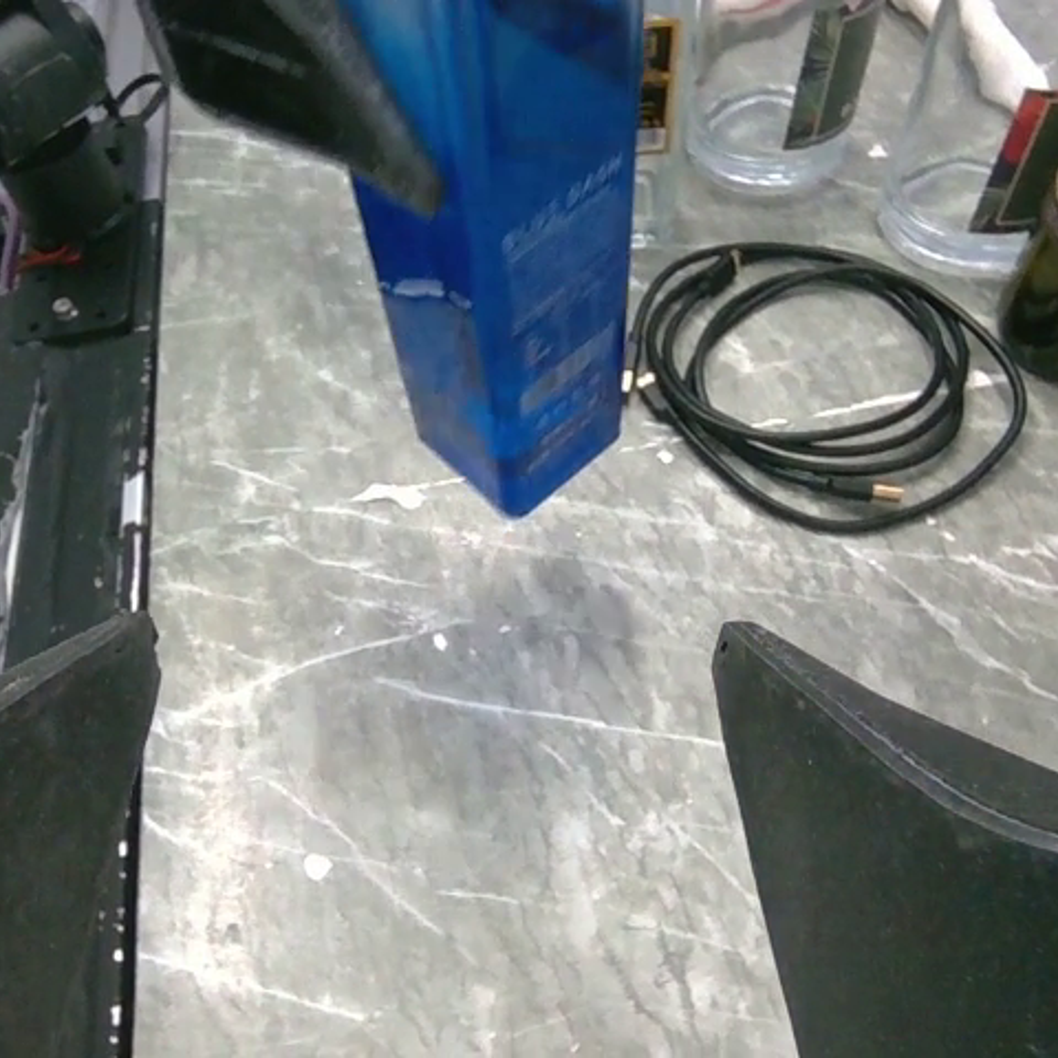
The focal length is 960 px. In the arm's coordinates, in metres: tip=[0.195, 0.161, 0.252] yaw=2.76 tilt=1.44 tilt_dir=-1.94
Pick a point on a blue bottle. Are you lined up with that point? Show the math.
Blue bottle: pixel (510, 71)
Spot straight below the gripper: (520, 931)
Gap right in the picture ≈ 0.015 m
Gap up in the picture ≈ 0.129 m
Picture right, in the arm's axes = (cos(yaw), sin(yaw)) = (cos(2.76), sin(2.76)) = (-0.928, 0.372)
Picture up, in the arm's axes = (-sin(yaw), cos(yaw)) = (-0.372, -0.928)
Move = gap right × picture right + gap up × picture up = 0.015 × (-0.928, 0.372) + 0.129 × (-0.372, -0.928) = (-0.062, -0.114) m
Goal = tip + move = (0.195, 0.161) + (-0.062, -0.114) = (0.133, 0.047) m
Distance to move = √((-0.062)² + (-0.114)²) = 0.130 m
Lined up (within 0.02 m)? 0.130 ≥ 0.02, so no
